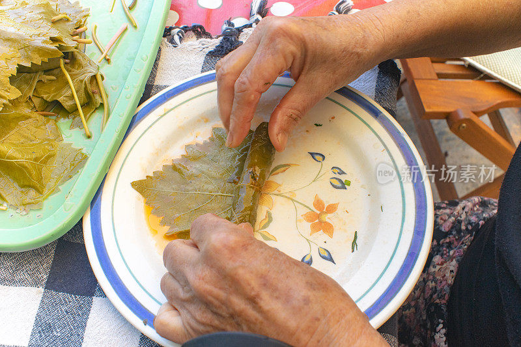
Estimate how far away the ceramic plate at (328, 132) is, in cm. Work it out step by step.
Edges: (82, 217), (432, 217)
Physical span ≈ 25.0 cm
Span in pixels = 432 − 82 = 350 px
Focal length ≈ 610 px
Distance from the camera = focal length × physical span / span in pixels = 610 × 25.0 / 350 = 43.6 cm
